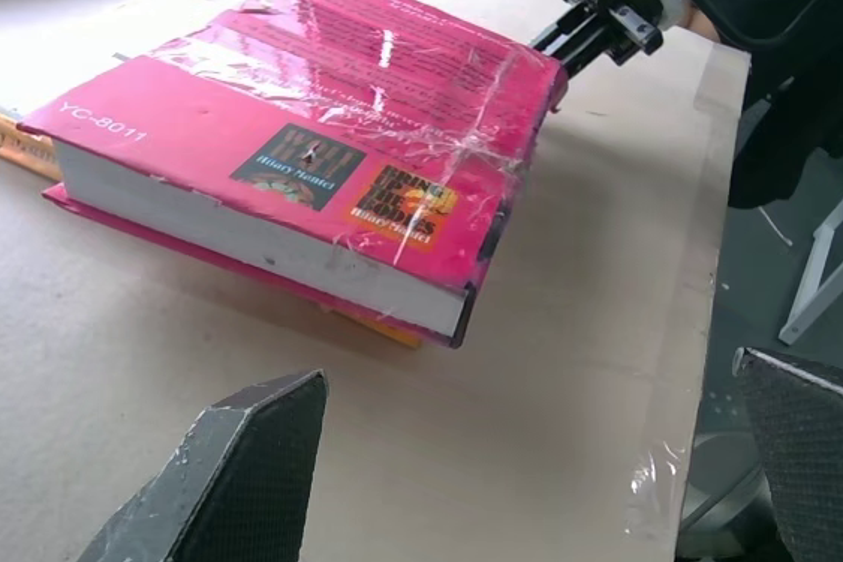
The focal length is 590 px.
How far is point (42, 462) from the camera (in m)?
0.181
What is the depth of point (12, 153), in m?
0.266
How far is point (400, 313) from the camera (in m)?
0.210
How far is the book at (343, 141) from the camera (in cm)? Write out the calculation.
Physical size ≈ 16.3 cm
Edge pixels: (126, 62), (511, 203)
Size in pixels = √((511 - 126)² + (203 - 62)²) = 410 px
Distance = focal length × physical size / size in pixels = 590 × 16.3 / 410 = 23.5 cm
